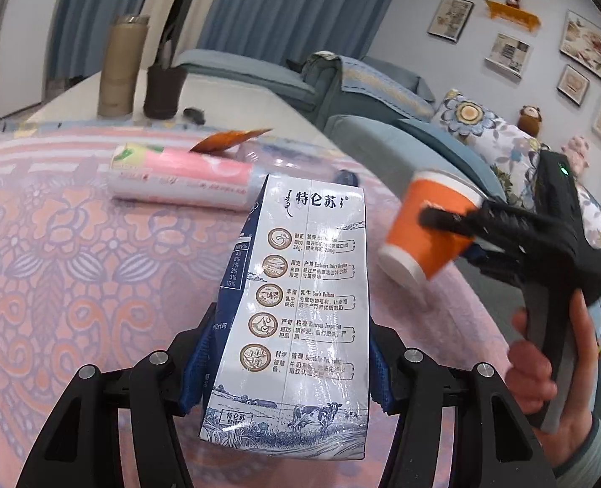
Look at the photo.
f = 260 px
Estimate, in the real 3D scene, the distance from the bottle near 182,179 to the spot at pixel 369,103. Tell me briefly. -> My estimate is 1127 mm.
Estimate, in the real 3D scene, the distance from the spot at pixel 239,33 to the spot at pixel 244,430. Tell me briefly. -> My estimate is 2298 mm.
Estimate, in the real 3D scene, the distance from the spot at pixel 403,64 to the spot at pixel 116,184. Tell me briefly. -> My estimate is 2275 mm.
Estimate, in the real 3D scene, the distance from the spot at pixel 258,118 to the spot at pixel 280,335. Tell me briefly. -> My estimate is 547 mm.
